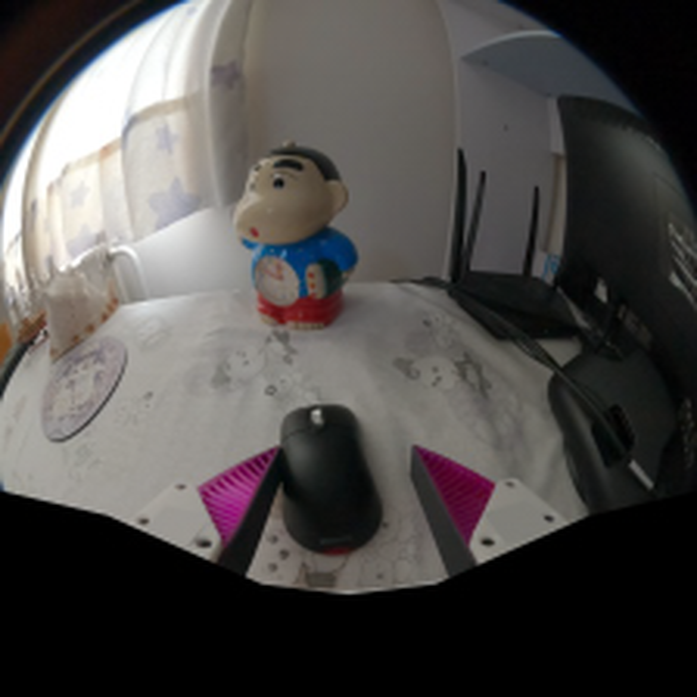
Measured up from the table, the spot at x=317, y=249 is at 4 inches.
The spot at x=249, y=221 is 6 inches above the table.
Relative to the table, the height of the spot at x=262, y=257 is 4 inches.
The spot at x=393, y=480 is 0 inches above the table.
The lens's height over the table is 8 inches.
